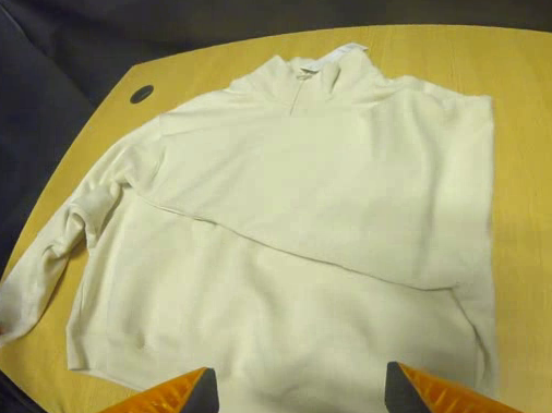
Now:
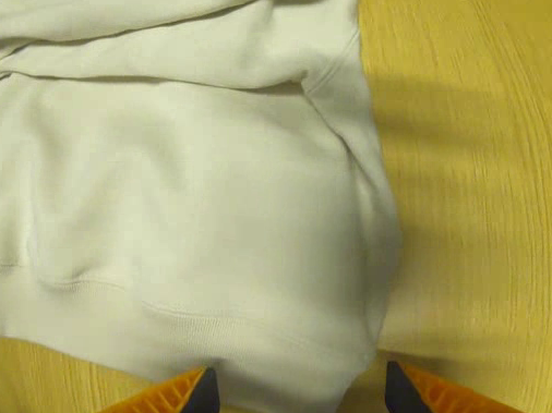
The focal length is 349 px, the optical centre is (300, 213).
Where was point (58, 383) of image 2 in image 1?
out of view
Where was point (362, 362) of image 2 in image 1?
out of view
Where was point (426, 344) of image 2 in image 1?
out of view
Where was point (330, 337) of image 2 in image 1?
out of view
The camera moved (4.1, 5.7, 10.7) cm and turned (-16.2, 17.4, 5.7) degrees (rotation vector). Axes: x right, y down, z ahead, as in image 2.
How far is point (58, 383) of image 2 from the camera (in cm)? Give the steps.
In image 1: out of view, so can't triangulate
Depth ≈ 15.1 cm
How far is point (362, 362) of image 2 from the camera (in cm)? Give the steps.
In image 1: out of view, so can't triangulate
Depth ≈ 14.4 cm
